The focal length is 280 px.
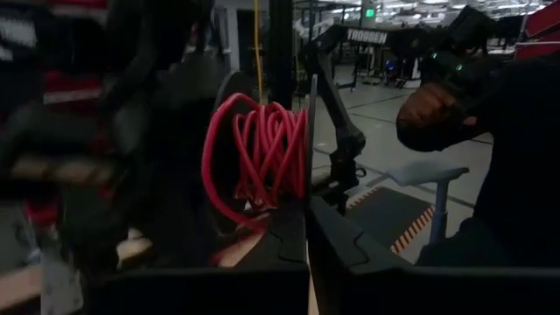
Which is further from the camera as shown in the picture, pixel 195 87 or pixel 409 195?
pixel 409 195

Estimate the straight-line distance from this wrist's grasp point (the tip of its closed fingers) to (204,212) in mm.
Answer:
87

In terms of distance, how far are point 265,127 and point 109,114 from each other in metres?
0.096

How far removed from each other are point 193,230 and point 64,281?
0.437m

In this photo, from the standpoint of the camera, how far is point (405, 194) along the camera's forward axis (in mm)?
2253

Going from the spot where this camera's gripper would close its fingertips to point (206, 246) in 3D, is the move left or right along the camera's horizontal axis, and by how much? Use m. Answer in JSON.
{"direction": "left", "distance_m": 0.056}

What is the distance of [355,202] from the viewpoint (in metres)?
2.147

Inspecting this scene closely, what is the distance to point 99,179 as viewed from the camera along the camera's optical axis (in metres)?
0.158

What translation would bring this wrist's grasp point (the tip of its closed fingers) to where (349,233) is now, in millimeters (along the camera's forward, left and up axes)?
(-36, -7, 0)

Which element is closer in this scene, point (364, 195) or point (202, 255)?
point (202, 255)

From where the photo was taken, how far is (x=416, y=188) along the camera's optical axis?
7.703ft

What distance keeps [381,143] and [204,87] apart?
3449mm

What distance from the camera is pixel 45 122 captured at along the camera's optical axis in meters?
0.136

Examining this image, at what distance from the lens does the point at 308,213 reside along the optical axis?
0.088 m

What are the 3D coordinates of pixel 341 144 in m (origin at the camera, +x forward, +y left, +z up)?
(0.750, -0.158, 0.040)

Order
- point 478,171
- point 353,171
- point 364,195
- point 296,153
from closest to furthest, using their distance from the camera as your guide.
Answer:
point 296,153, point 353,171, point 364,195, point 478,171

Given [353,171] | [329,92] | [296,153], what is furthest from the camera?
[353,171]

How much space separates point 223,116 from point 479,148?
3.948 meters

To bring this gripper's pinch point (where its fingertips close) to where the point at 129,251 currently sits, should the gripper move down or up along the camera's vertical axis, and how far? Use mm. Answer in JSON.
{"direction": "down", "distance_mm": 152}

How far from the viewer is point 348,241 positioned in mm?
69

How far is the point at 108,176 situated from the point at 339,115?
0.636 meters

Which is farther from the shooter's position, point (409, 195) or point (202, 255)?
point (409, 195)

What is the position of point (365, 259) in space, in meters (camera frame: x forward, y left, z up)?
(0.060, -0.018, -0.021)

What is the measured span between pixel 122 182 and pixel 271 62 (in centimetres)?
42.2

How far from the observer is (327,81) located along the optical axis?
71.3 cm

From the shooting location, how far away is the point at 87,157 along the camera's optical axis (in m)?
0.151

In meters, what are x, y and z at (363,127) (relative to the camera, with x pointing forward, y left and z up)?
(3.993, -1.152, 0.461)
